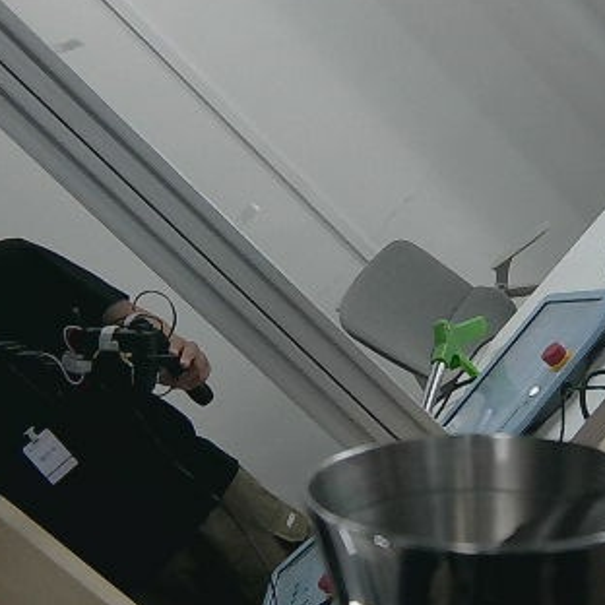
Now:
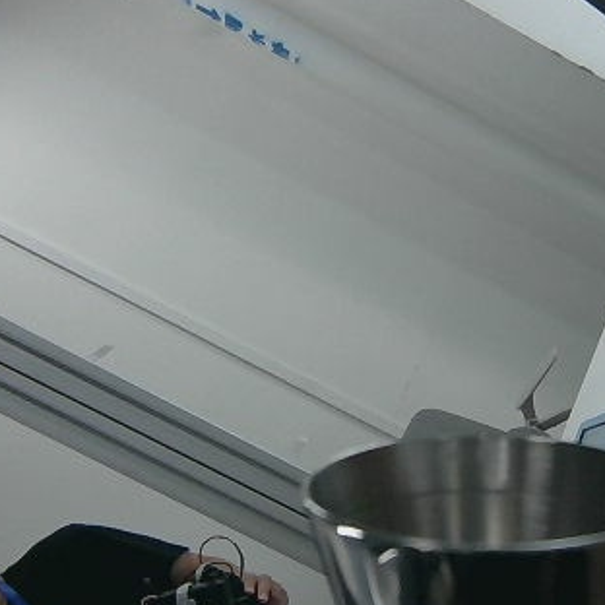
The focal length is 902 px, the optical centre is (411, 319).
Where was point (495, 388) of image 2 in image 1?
[475, 244]
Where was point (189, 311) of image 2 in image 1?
[198, 66]
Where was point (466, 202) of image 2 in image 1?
[510, 48]
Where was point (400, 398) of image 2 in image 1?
[382, 223]
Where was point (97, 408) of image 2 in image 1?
[47, 100]
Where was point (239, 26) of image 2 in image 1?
out of view
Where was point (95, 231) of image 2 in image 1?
out of view
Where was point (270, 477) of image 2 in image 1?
[209, 232]
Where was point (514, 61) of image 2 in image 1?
out of view
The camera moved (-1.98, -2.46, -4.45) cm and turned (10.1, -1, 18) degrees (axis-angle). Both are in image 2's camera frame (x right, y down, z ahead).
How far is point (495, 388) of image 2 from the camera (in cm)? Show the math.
Match in image 1: (475, 244)
Lens distortion: small
Corrected for the turn = (475, 244) rotated by (-10.1, 1, -18) degrees = (489, 382)
Parallax in x = 489 - 495 = -6 px, too small to triangulate
Estimated depth: about 279.6 cm
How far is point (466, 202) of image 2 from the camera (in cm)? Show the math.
Match in image 1: (510, 48)
Lens distortion: small
Corrected for the turn = (510, 48) rotated by (-10.1, 1, -18) degrees = (460, 193)
Parallax in y = 193 - 202 = -9 px, too small to triangulate
Estimated depth: about 292.9 cm
